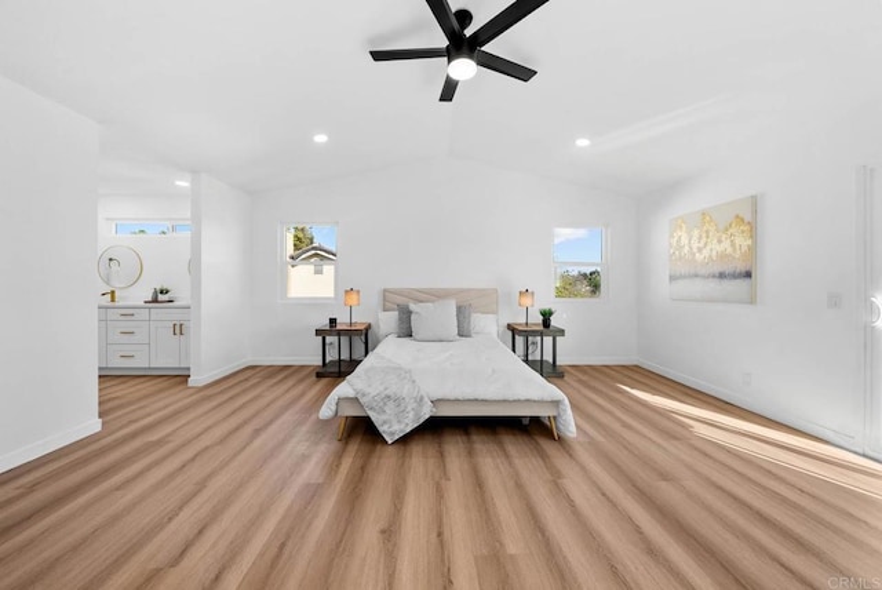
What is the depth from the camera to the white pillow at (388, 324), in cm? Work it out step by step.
Opposite edges: (380, 311), (380, 341)
True size across the view ≈ 39.6 cm
Size in pixels = 341 - 311 = 30 px
Focal length ≈ 380 px
Depth = focal length · true size / size in pixels = 380 · 39.6 / 30 = 501.6 cm
